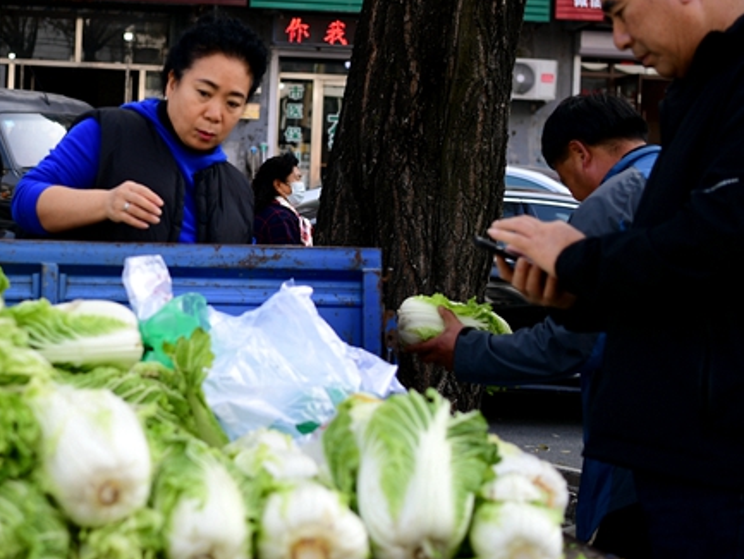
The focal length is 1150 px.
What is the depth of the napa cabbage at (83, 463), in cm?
206.8
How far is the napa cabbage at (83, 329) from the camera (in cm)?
268.2
